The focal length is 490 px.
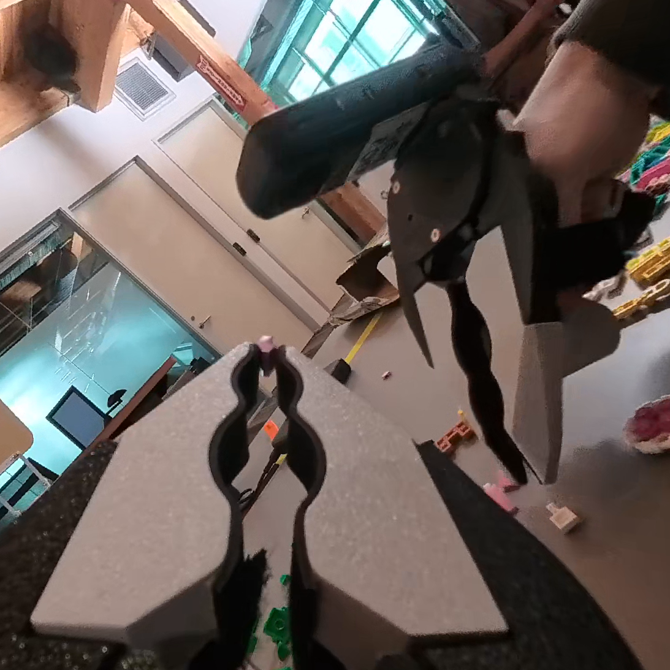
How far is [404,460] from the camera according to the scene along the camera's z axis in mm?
92

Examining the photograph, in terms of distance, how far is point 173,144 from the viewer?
194.95 inches

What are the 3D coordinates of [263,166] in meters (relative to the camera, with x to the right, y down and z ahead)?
(-0.031, -0.064, 0.202)

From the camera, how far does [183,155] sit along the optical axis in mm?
4982

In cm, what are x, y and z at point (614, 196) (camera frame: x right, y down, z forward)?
(11.4, -5.5, 24.2)

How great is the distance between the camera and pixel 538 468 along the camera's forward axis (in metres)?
0.20

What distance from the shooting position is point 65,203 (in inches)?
160.20

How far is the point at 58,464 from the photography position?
3.33 meters

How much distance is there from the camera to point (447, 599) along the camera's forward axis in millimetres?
66

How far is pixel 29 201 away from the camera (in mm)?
3905

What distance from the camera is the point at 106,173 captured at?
4.39 meters

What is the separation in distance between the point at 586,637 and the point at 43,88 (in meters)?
5.35

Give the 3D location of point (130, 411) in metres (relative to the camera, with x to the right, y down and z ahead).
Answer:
(-0.736, 0.278, 1.623)
